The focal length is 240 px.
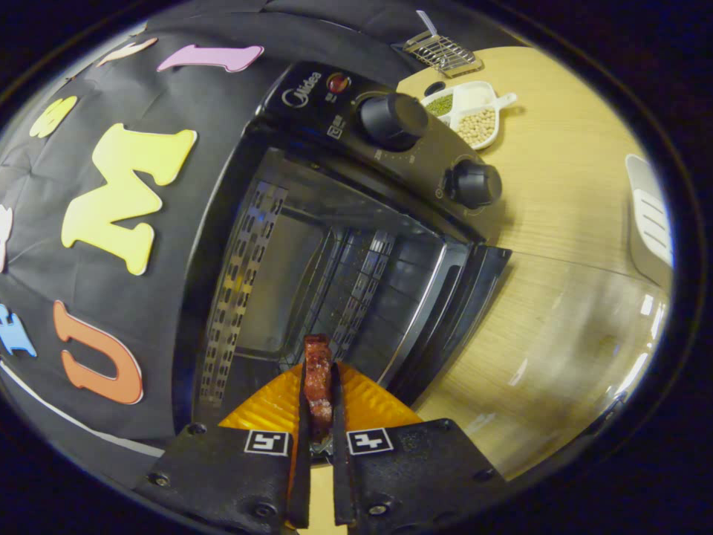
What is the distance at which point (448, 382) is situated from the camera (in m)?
0.168

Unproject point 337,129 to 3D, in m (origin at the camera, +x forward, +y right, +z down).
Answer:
(0.092, -0.006, -0.072)

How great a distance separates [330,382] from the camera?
0.351 feet

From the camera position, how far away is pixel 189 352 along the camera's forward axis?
92 millimetres

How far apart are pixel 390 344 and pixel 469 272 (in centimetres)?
9.0

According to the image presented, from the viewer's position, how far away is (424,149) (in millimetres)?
114

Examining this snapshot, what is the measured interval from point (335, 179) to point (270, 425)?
13.3 cm

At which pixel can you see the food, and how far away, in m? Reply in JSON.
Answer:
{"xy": [318, 379], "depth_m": 0.103}

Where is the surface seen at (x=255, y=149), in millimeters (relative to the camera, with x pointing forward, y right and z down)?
(85, -42, -60)

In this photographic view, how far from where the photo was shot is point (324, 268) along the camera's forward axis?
310 mm

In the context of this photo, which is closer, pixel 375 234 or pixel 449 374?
pixel 449 374

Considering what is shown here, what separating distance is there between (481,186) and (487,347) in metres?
0.132

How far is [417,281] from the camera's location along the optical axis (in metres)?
0.188

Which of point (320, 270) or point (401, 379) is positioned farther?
point (320, 270)

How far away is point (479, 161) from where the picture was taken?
139mm

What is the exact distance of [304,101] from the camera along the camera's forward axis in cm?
8.1

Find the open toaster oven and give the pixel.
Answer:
(321,253)

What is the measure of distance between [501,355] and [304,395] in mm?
142

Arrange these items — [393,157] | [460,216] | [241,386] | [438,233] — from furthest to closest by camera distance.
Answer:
[241,386], [438,233], [460,216], [393,157]
